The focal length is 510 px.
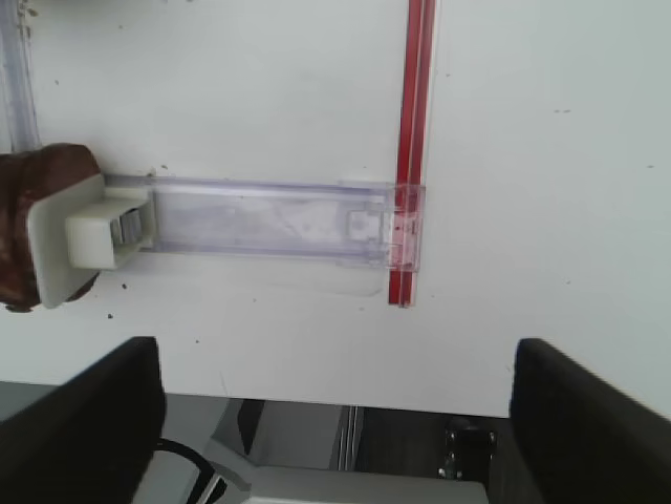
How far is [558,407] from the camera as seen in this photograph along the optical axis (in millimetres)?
97

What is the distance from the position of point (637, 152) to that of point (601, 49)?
4.4 centimetres

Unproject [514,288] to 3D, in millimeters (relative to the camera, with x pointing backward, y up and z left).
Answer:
(-229, -23, -78)

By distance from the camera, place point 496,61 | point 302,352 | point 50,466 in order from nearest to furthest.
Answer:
1. point 50,466
2. point 496,61
3. point 302,352

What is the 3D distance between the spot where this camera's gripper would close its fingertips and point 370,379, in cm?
13.5

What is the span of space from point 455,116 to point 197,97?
0.106m

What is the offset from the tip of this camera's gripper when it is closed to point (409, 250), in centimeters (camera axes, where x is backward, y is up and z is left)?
(-10.7, 2.7, -3.2)

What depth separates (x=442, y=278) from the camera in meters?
0.230

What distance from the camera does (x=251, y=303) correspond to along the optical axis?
240 millimetres

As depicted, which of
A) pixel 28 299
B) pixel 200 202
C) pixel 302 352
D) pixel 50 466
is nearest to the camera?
pixel 50 466

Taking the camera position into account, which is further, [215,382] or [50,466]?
[215,382]

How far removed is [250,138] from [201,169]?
0.084 feet

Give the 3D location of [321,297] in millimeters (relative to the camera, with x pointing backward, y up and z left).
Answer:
(-237, -28, 8)

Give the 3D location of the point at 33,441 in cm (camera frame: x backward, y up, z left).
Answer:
(-7.6, -3.0, 4.5)

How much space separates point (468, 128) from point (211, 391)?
174 millimetres

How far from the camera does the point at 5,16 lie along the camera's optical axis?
0.206 meters

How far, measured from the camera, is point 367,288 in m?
0.234

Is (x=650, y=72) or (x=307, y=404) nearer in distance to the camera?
(x=650, y=72)

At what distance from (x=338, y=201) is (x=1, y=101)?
0.484ft

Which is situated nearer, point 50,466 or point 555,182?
point 50,466

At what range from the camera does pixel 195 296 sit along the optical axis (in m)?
0.241

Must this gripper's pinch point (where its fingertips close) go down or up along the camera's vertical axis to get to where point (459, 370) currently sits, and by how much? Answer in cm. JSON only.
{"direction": "down", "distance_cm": 3.1}

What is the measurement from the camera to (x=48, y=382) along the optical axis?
0.261 metres

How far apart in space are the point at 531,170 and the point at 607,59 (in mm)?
49

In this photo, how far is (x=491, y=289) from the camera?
23.0cm

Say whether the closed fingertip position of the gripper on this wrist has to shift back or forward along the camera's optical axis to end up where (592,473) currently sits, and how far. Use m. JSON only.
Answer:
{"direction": "back", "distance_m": 0.033}

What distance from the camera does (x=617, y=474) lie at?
79 mm
